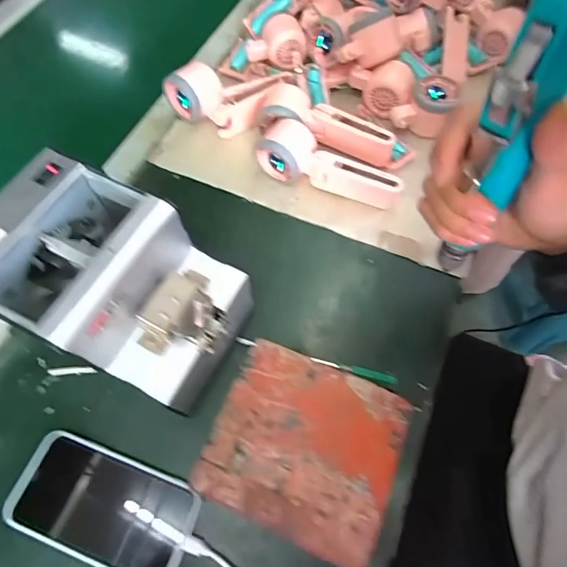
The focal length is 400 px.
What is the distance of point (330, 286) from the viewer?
42.4 cm

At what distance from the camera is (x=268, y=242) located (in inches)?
17.49

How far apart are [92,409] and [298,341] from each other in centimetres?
19.8

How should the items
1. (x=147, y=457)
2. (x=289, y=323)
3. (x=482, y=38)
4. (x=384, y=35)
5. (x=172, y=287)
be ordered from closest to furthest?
(x=172, y=287) → (x=147, y=457) → (x=289, y=323) → (x=384, y=35) → (x=482, y=38)

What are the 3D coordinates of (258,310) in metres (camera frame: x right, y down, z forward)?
(-0.025, 0.027, 0.410)

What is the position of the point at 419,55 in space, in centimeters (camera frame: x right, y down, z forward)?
(18.1, -30.3, 51.0)

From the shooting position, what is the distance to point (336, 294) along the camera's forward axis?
421 millimetres

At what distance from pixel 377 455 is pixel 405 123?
1.226ft

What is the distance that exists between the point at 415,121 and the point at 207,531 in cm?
48.0

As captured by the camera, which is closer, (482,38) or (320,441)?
(320,441)

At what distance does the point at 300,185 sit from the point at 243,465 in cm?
30.1

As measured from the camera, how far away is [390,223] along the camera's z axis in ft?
1.469

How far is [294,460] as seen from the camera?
0.320 m

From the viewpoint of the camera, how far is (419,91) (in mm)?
468

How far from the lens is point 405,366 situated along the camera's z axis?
38.7cm

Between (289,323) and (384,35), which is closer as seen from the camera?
(289,323)

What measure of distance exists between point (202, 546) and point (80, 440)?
0.452ft

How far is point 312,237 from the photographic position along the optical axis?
446mm

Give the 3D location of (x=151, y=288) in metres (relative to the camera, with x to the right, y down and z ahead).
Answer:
(-0.104, 0.004, 0.321)

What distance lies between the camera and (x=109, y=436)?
0.370m

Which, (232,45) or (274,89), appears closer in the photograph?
(274,89)

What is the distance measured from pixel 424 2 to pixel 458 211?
0.422 meters

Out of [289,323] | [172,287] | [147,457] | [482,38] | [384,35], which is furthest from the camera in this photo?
[482,38]
